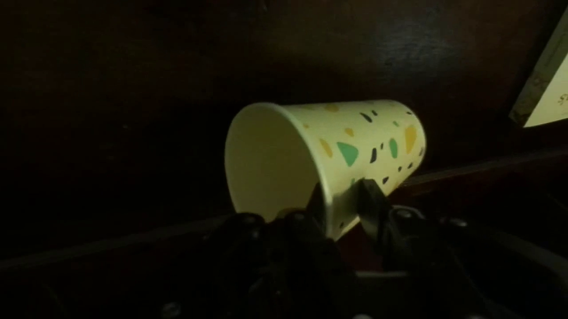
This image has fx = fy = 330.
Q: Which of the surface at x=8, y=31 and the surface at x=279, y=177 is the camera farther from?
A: The surface at x=279, y=177
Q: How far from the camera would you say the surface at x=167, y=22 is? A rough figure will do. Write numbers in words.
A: Sixteen centimetres
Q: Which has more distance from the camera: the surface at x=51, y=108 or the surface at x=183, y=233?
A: The surface at x=183, y=233
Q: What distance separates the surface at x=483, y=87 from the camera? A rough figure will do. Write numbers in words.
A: Twenty-seven centimetres
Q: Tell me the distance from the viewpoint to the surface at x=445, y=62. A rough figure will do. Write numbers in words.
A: Twenty-four centimetres
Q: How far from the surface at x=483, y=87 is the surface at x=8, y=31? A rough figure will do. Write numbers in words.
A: Thirty-one centimetres
